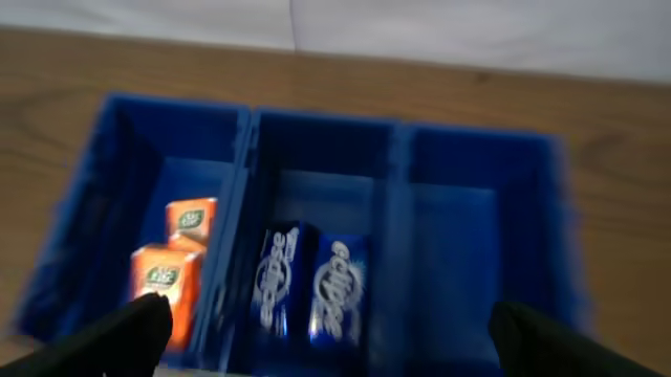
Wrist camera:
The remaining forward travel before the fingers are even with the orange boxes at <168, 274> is 0.091 meters.
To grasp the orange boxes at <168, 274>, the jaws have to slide left.
